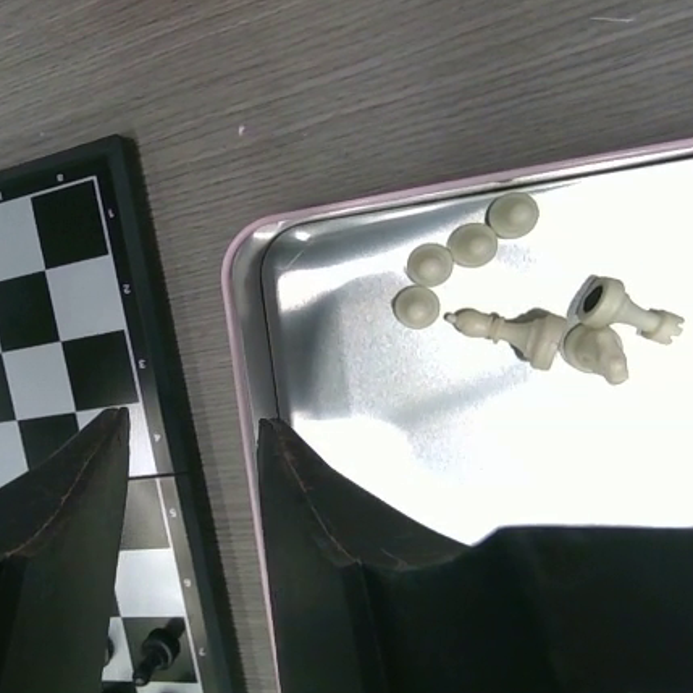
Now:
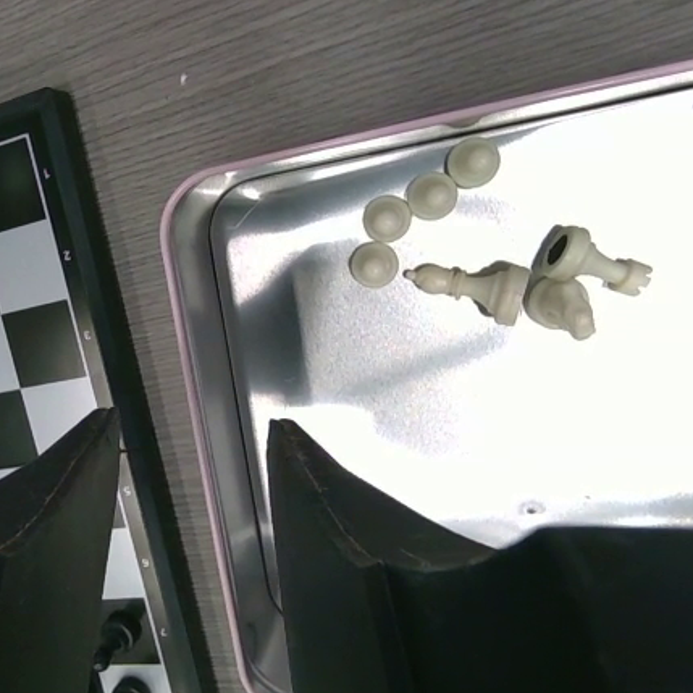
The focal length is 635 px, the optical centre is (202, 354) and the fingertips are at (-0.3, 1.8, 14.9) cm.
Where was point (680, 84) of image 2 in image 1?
out of view
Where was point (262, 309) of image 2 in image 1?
[308, 343]
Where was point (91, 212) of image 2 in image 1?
[150, 249]
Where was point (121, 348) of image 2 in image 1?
[173, 376]
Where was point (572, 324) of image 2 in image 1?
[607, 370]
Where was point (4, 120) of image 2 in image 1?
[73, 162]
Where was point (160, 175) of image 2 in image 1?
[216, 217]
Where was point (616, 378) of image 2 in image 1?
[649, 423]
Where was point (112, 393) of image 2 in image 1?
[163, 419]
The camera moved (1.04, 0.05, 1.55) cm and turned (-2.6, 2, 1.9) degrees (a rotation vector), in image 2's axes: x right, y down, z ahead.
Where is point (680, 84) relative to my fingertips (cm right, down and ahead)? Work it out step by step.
Match in image 1: out of view, so can't triangulate
Estimated depth ≈ 18.7 cm
Right of the camera ≈ 14.3 cm
Down from the camera ≈ -8.1 cm
From the fingertips = (right, down, depth) - fingertips = (14.3, -8.1, 18.7) - (-0.3, 1.8, 14.9) = (14.6, -9.9, 3.8) cm
Between the fingers? no
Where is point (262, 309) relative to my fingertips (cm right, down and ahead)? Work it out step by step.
Match in image 1: (308, 343)
Lens distortion: small
Corrected for the turn = (308, 343) rotated by (2.6, -2, -1.9) degrees = (285, 311)
Parallax in x = 285 - 262 = 23 px
Pixels from centre = 285 - 202 = 83 px
Depth = (focal length * move right - pixels from centre * move ahead) / parallax = (635 * 1.04 - 83 * 1.55) / 23 = (660.4 - 128.65) / 23 = 531.75 / 23 = 23.1 cm
Right of the camera = (x - centre x) * depth / focal length = (262 - 202) * 23.1 / 635 = 2.2 cm
Down from the camera = (y - centre y) * depth / focal length = (309 - 354) * 23.1 / 635 = -1.6 cm
From the fingertips = (right, down, depth) - fingertips = (2.2, -1.6, 23.1) - (-0.3, 1.8, 14.9) = (2.5, -3.4, 8.2) cm
Between the fingers? no
